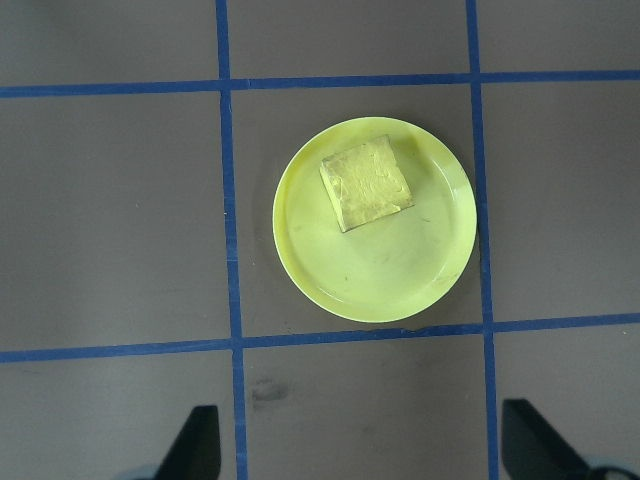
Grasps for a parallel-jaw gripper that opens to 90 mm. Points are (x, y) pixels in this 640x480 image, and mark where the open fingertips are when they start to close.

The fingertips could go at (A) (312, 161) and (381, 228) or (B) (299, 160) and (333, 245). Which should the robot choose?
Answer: A

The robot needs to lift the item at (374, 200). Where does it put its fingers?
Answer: [[316, 203], [405, 169]]

